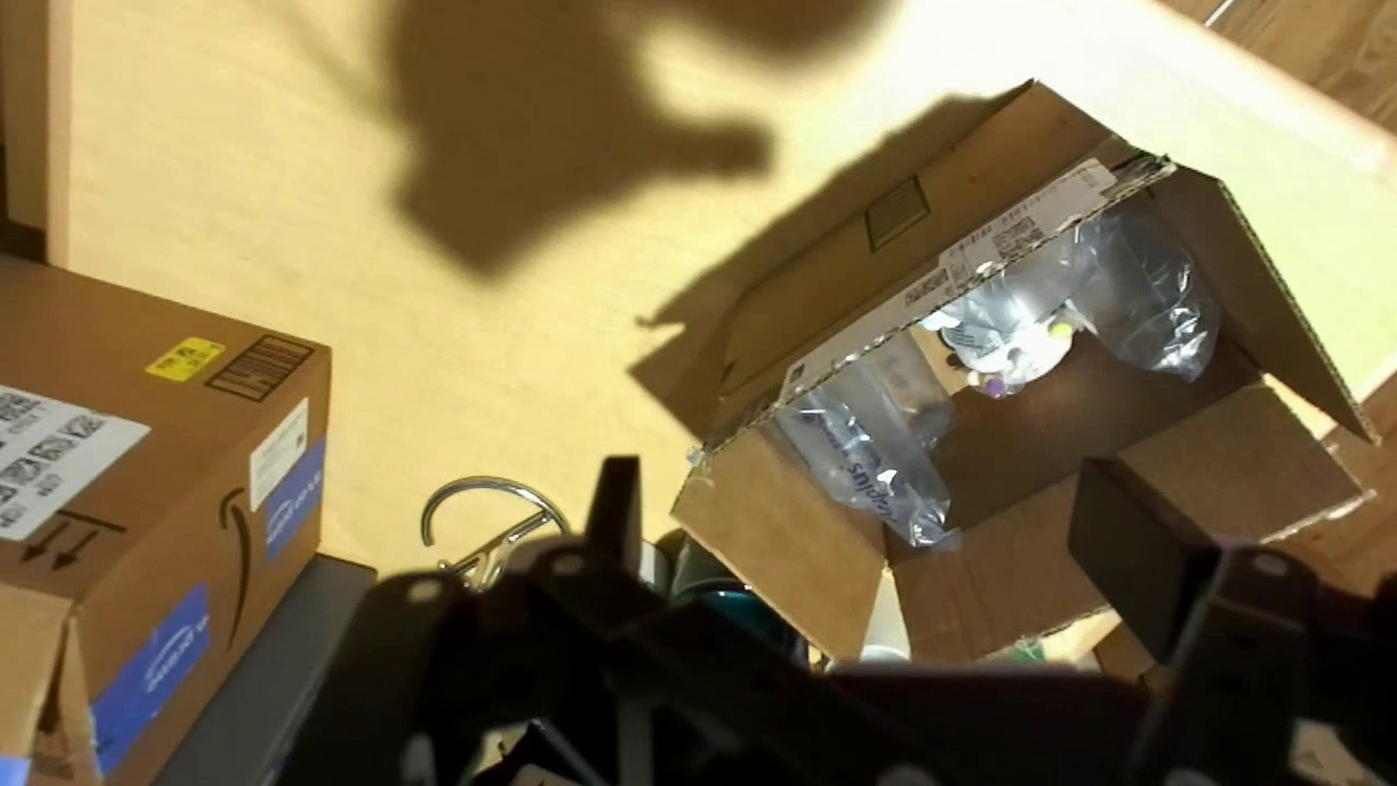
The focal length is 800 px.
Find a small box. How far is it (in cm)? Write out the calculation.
Pixel: (1040, 170)
Opposite edges: (744, 580), (1263, 249)
Size in pixels = √((1263 − 744)² + (580 − 249)²) = 616 px
Actual size ≈ 26.6 cm
Distance = focal length × actual size ÷ size in pixels = 800 × 26.6 ÷ 616 = 34.5 cm
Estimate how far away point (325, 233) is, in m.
0.565
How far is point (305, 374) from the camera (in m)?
0.582
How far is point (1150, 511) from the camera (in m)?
0.132
